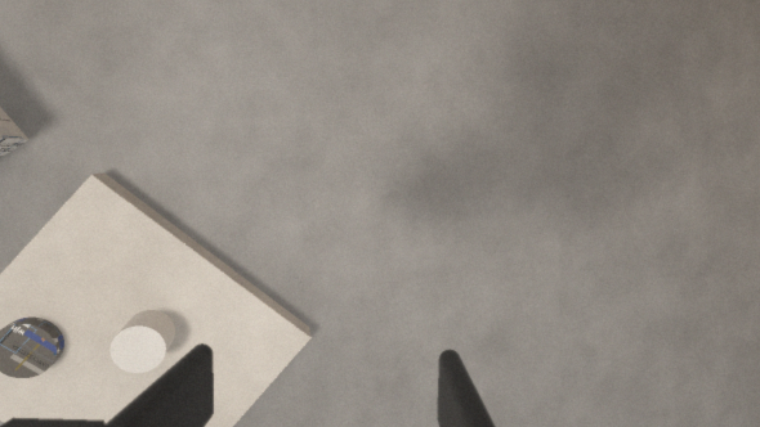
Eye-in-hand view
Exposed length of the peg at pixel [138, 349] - 30 millimetres
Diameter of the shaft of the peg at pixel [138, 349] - 35 millimetres
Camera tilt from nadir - 17 deg
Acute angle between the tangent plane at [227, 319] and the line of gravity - 90 deg
